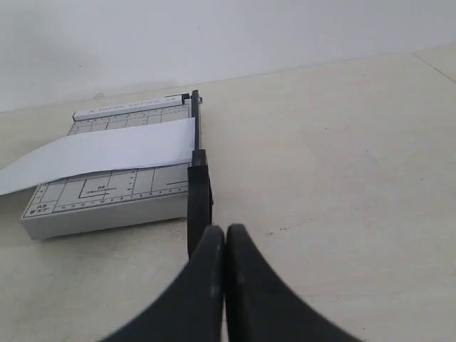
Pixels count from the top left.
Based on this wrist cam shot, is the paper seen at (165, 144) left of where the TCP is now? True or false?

True

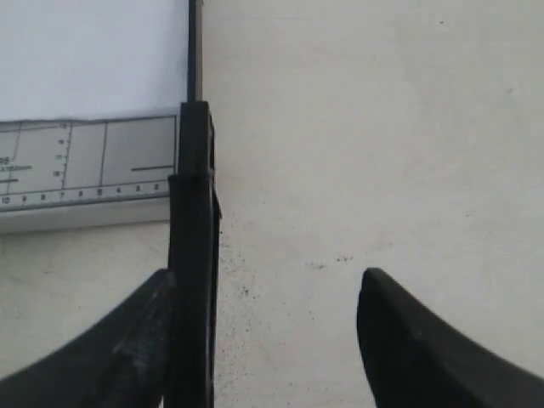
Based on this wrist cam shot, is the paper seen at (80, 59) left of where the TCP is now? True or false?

True

